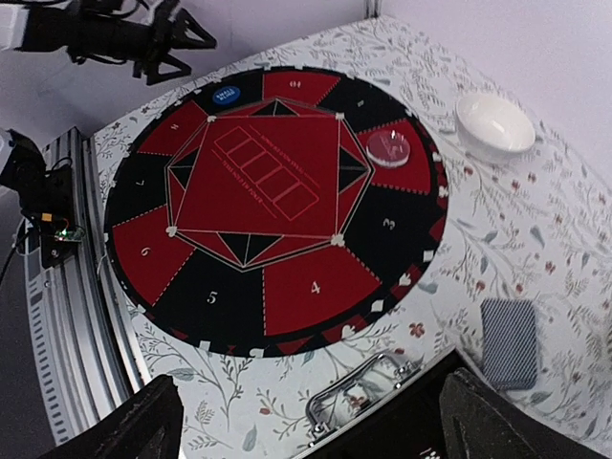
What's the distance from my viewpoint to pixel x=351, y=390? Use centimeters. 28.9
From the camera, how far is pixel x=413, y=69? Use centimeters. 52.4
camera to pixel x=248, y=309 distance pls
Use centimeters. 33.5
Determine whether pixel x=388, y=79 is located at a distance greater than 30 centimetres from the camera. yes
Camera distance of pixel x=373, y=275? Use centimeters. 34.4
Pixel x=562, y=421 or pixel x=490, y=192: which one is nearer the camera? pixel x=562, y=421
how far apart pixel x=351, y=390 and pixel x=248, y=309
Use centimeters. 13.6
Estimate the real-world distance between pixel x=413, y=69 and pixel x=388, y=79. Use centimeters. 6.5
